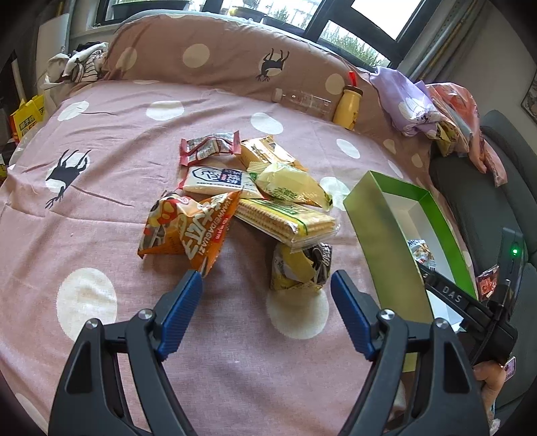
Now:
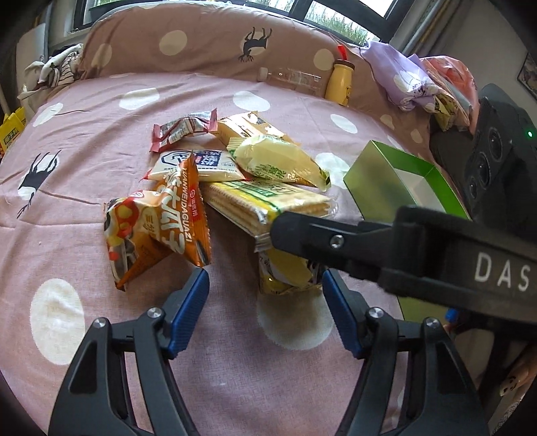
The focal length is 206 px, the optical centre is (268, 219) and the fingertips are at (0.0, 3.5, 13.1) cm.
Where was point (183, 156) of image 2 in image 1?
[211, 172]
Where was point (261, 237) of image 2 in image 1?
[291, 245]
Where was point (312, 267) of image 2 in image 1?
[315, 268]
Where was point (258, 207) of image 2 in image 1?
[290, 222]
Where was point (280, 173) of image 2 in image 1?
[292, 195]
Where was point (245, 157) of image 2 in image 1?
[267, 181]
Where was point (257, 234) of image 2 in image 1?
[288, 242]
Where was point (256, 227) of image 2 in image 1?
[287, 236]
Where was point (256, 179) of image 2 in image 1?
[274, 199]
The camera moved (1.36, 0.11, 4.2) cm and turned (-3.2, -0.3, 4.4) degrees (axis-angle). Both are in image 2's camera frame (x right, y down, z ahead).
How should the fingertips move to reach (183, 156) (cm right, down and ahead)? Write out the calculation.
In image 1: (211, 172)
Lens distortion: too large to triangulate
Estimated depth ~ 18.2 cm
Right of the camera ~ -8.3 cm
Down from the camera ~ -6.2 cm
Offset = (right, down, depth) - fingertips = (-8.3, -6.2, 18.2) - (0.0, 3.5, 13.1) = (-8.3, -9.7, 5.1) cm
Between the fingers? no
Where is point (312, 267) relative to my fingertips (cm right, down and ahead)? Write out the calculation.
In image 1: (315, 268)
Lens distortion: too large to triangulate
Estimated depth ~ 12.3 cm
Right of the camera ~ 2.7 cm
Down from the camera ~ 3.0 cm
Offset = (right, down, depth) - fingertips = (2.7, 3.0, 12.3) - (0.0, 3.5, 13.1) = (2.7, -0.5, -0.8) cm
Between the fingers? maybe
